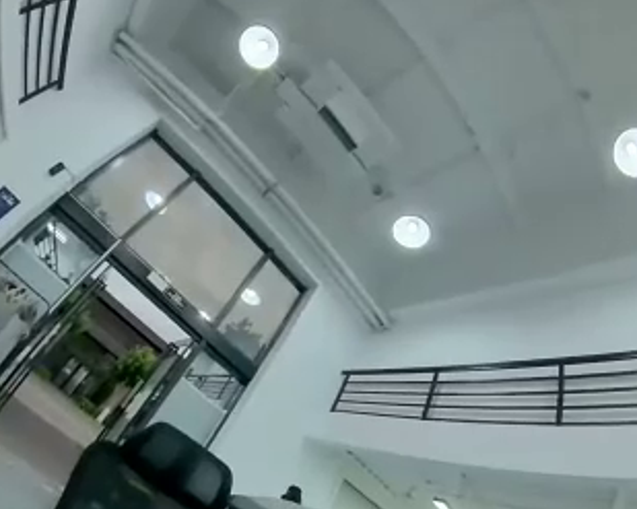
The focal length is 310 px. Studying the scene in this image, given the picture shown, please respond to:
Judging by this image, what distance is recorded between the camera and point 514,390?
3.151 meters

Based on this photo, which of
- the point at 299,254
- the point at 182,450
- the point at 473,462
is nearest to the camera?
the point at 182,450

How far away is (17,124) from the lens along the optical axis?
268.8cm

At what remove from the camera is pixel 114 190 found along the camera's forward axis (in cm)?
368.0

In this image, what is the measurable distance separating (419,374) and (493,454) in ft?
5.267

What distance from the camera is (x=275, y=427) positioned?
3.729 meters

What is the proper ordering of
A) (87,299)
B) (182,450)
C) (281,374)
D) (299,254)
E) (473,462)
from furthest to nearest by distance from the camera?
(299,254) > (281,374) > (87,299) > (473,462) > (182,450)

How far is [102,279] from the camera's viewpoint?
3.330 metres

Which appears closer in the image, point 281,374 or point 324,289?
point 281,374

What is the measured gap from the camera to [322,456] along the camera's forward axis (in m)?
4.139

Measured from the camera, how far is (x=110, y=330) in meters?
3.603

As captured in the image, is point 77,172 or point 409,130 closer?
point 77,172

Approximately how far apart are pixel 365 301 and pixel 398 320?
0.696 meters

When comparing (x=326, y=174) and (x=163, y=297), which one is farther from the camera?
(x=326, y=174)

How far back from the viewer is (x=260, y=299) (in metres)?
4.762

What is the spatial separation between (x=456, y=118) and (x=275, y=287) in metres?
3.647

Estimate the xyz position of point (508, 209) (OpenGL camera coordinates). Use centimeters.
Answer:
(285.9, 78.0, -473.4)

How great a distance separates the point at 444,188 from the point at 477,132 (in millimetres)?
949

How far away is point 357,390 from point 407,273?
2.380m

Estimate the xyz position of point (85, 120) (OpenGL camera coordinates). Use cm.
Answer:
(-283.9, 195.3, -335.9)

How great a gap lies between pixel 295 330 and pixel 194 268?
173.8cm

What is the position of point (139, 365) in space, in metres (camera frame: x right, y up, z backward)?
(-2.520, -1.506, -3.697)

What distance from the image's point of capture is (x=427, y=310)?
17.355 ft
